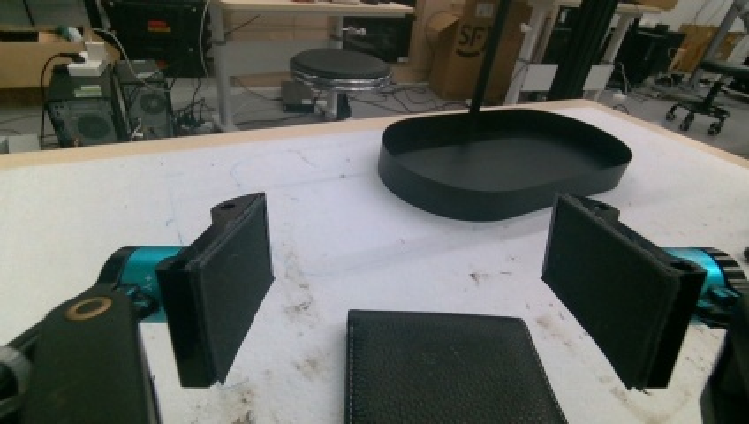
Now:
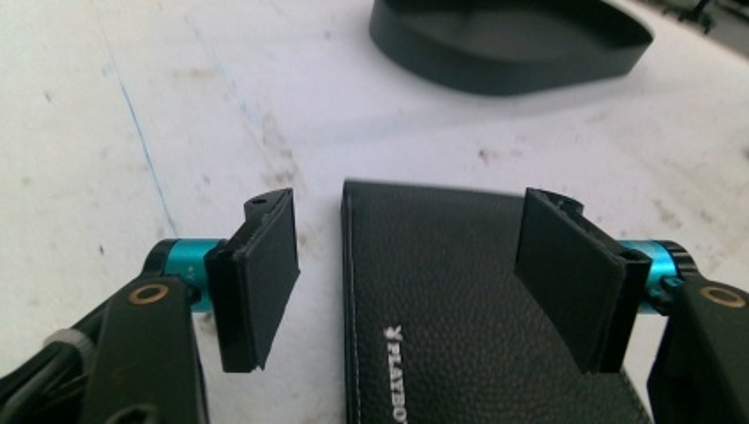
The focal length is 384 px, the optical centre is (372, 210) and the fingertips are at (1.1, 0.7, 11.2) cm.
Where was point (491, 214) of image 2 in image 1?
[475, 335]
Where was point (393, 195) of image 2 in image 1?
[391, 321]
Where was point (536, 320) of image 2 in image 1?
out of view
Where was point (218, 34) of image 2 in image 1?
[255, 183]
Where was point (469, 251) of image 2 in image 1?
[452, 372]
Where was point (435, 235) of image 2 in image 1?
[423, 358]
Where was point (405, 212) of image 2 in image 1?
[398, 337]
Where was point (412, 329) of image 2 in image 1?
out of view
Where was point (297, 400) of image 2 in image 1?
out of view
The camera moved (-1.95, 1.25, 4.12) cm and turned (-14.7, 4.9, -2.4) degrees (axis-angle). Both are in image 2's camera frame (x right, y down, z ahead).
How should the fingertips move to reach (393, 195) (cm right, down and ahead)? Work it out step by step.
In image 1: (391, 321)
Lens distortion: small
Without the rotation = (391, 321) rotated by (14.7, -4.9, 2.4) degrees = (355, 219)
Parallax in x = 355 - 393 = -38 px
Pixels from centre = 355 - 372 = -17 px
Depth = (focal length * move right - pixels from centre * move ahead) / parallax = (384 * (-1.95) - (-17) * 4.12) / (-38) = (-748.8 - (-70.04)) / (-38) = -678.76 / (-38) = 17.9 cm
Right of the camera = (x - centre x) * depth / focal length = (393 - 372) * 17.9 / 384 = 1.0 cm
Down from the camera = (y - centre y) * depth / focal length = (195 - 210) * 17.9 / 384 = -0.7 cm
Offset = (right, down, depth) - fingertips = (1.0, -0.7, 17.9) - (1.1, 0.7, 11.2) = (-0.1, -1.4, 6.7) cm
Between the fingers? no
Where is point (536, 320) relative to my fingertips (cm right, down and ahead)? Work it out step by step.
In image 1: out of view, so can't triangulate
Estimated depth: about 14.7 cm
Right of the camera = (x - centre x) * depth / focal length = (536 - 372) * 14.7 / 384 = 6.3 cm
Down from the camera = (y - centre y) * depth / focal length = (320 - 210) * 14.7 / 384 = 4.2 cm
Offset = (right, down, depth) - fingertips = (6.3, 4.2, 14.7) - (1.1, 0.7, 11.2) = (5.2, 3.5, 3.5) cm
Between the fingers? no
